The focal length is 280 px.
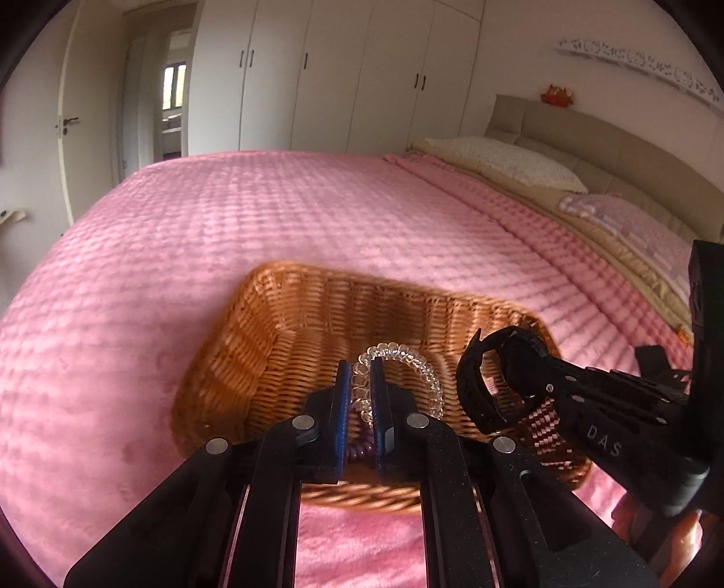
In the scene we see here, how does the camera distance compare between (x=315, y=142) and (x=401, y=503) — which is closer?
(x=401, y=503)

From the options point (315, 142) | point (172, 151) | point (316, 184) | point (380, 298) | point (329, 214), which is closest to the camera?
point (380, 298)

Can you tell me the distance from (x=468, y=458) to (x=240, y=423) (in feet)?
0.519

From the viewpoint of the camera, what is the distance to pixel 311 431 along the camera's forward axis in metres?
0.074

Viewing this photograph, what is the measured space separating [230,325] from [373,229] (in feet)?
1.154

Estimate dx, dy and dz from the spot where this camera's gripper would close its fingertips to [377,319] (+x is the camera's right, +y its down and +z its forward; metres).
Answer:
(0.015, -0.017, 0.127)

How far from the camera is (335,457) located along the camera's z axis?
0.226ft

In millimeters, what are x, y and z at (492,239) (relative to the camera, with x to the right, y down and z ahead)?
(294, -135, 573)

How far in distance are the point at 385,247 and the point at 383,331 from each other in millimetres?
208

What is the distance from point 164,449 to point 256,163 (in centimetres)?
88.9

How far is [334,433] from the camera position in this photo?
0.076 meters

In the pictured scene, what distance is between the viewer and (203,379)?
0.144 m

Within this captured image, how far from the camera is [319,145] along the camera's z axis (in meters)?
1.702

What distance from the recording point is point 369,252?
0.410m

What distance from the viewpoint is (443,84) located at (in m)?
1.626

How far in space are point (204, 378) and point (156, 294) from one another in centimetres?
19.5

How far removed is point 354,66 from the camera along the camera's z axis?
1384 mm

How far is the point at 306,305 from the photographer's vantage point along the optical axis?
0.839 ft

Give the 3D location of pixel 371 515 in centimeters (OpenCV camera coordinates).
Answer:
(0.6, 14.4, 14.4)

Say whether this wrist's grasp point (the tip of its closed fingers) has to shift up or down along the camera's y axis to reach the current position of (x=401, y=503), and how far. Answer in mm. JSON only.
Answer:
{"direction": "down", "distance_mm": 65}

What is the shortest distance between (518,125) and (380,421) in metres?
1.820

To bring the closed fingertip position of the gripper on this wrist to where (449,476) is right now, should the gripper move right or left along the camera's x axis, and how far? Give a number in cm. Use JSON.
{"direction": "right", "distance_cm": 2.1}

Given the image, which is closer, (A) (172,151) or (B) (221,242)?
(B) (221,242)

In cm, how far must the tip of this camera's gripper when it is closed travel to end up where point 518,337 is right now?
10.4

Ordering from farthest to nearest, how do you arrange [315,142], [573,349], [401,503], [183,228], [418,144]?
[315,142] → [418,144] → [183,228] → [573,349] → [401,503]

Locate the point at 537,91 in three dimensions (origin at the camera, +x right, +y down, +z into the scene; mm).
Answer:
(1138, -1350, 1142)

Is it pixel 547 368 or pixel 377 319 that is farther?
pixel 377 319
